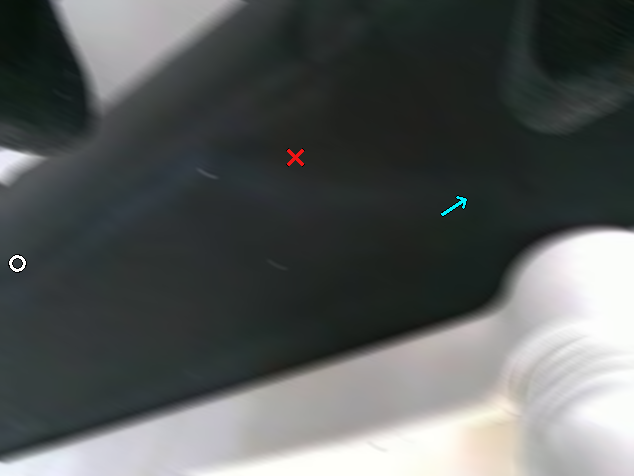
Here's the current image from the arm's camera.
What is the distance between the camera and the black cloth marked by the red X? roughly 21.2 centimeters
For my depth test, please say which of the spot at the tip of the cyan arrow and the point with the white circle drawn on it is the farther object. the point with the white circle drawn on it
